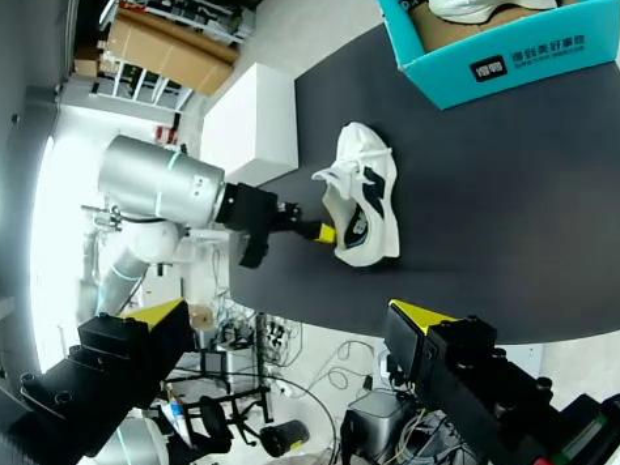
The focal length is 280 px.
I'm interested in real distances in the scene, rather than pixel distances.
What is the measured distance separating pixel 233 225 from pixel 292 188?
1.259 feet

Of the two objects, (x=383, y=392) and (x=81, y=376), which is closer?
(x=81, y=376)

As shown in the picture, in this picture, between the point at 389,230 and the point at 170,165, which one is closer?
the point at 170,165

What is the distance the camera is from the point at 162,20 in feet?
7.24

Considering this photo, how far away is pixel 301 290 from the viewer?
2.275 ft

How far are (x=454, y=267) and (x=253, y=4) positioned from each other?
4120 millimetres

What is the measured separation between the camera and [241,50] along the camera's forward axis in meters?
2.94

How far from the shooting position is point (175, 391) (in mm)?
2102

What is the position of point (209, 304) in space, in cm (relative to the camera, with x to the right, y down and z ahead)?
(-112.3, 84.6, 294.2)

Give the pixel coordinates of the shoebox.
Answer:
(510,64)

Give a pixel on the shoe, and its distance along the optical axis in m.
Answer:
(366,201), 0.462 m

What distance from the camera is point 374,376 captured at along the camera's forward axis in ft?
4.02

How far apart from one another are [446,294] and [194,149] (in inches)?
161.89

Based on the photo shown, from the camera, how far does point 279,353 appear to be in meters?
1.96

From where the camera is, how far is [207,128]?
88.7 centimetres

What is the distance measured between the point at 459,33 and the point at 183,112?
525.3 cm

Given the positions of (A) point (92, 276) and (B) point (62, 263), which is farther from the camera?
(B) point (62, 263)

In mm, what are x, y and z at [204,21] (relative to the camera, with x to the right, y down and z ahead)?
(-1271, -2599, 2503)

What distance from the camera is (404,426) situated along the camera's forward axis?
955mm
